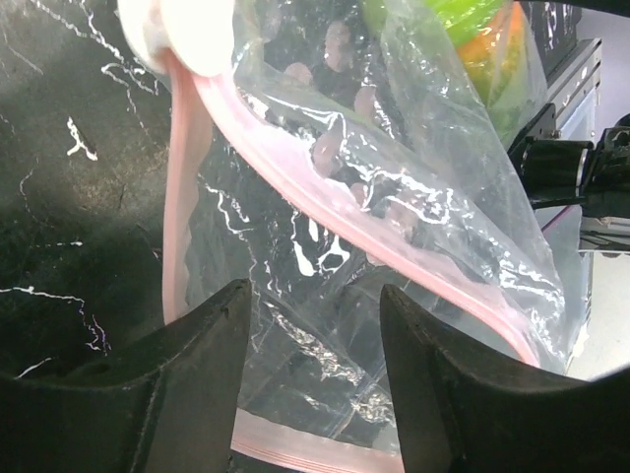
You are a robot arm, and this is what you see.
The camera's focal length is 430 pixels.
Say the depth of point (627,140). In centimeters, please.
About 36.0 cm.
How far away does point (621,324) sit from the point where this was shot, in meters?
About 2.526 m.
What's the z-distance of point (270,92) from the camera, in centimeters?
About 19.9 cm.
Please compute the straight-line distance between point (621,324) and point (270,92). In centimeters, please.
About 305.4 cm.
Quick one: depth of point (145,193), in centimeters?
About 17.0 cm.
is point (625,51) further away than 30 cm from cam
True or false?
True.
